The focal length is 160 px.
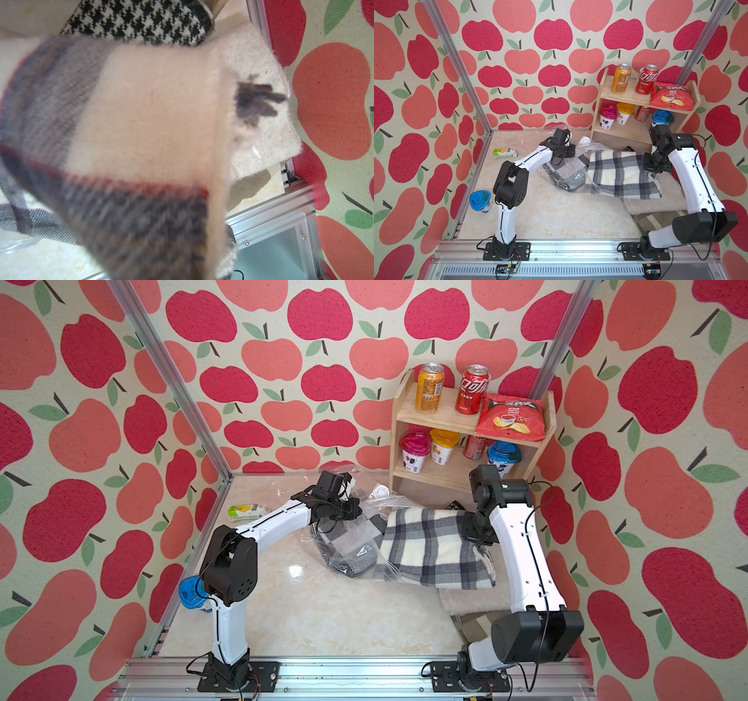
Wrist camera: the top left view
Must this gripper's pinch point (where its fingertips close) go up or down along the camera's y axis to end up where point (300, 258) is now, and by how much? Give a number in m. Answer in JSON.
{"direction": "down", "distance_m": 0.248}

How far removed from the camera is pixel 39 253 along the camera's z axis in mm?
316

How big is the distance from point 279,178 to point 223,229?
0.377m

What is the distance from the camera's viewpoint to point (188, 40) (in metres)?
0.240

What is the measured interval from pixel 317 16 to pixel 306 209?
0.388 meters

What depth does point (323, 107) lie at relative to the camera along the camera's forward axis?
0.984 ft

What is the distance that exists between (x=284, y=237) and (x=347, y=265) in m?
0.125

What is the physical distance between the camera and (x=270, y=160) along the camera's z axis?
268mm

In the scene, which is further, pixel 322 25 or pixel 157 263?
pixel 322 25

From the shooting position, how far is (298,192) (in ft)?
1.320

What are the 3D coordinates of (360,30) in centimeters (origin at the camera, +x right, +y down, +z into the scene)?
(22.1, -13.1, 21.5)

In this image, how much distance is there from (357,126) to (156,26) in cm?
33.5

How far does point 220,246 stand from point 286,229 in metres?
0.467

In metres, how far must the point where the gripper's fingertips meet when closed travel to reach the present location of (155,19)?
0.260

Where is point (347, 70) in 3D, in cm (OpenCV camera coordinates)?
(23.3, -9.6, 24.4)

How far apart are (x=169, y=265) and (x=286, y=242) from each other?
1.654 feet

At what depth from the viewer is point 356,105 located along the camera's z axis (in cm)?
25.0

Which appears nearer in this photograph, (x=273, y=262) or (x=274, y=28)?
(x=274, y=28)

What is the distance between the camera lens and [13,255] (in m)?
0.307

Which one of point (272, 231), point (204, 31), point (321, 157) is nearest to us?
point (204, 31)

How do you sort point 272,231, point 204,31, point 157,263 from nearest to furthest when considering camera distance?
point 157,263, point 204,31, point 272,231

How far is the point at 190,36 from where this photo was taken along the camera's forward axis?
23.9 centimetres

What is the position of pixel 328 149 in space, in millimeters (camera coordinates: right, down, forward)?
(268, 17, 320)

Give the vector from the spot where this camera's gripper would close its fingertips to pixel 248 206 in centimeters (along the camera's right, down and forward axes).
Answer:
(15.0, 9.8, 29.0)

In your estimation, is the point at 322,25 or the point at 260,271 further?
the point at 260,271

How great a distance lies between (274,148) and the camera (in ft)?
0.856

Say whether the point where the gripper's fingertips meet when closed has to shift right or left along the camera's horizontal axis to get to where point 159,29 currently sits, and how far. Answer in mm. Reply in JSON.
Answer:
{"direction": "left", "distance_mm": 37}
